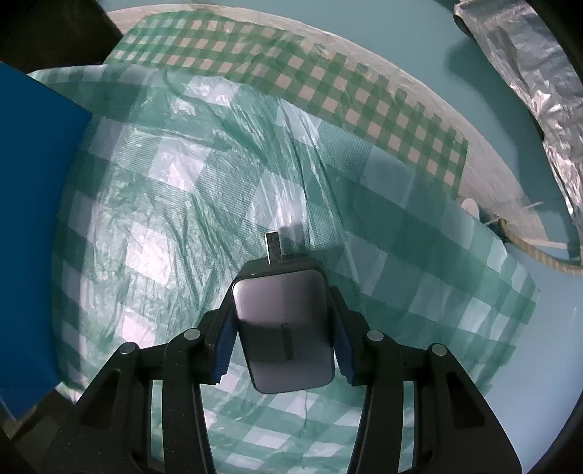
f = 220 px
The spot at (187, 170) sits 12 cm from the camera.
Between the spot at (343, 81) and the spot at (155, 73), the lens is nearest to the spot at (155, 73).
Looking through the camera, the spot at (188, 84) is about 11 cm away.
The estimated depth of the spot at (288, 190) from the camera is 12 cm.
